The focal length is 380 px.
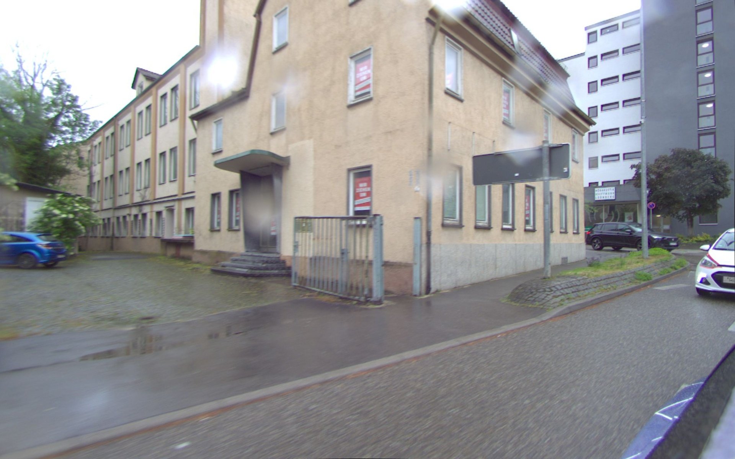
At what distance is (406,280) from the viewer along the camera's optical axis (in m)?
8.79

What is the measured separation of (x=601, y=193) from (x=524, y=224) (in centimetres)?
2718

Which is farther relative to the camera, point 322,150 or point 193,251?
point 193,251

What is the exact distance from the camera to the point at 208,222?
16317 millimetres

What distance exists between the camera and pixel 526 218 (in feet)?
41.9

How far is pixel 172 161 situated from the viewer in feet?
77.6

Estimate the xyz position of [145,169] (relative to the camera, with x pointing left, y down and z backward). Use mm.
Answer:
(15477, -3814, -27083)

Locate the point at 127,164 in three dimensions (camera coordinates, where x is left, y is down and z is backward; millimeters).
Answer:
(18505, -4618, -29901)

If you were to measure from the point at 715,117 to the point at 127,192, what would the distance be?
52.3 metres

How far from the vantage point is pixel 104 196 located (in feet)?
115

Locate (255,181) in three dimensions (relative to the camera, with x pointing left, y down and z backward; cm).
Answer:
(400, -157, -1413)

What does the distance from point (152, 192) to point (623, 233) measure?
29.1 meters

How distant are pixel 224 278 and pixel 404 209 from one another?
6.09m

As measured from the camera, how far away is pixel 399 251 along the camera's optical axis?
359 inches

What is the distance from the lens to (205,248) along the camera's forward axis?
54.0 ft

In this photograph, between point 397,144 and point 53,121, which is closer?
point 397,144

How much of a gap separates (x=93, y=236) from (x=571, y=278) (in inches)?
1672

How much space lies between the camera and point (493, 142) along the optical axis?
36.3 feet

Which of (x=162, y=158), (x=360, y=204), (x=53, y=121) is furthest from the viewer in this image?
(x=53, y=121)

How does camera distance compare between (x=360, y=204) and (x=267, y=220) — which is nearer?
(x=360, y=204)

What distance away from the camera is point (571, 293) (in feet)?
24.0

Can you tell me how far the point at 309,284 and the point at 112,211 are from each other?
3068 centimetres

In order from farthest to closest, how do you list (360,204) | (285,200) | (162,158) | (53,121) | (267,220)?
1. (53,121)
2. (162,158)
3. (267,220)
4. (285,200)
5. (360,204)
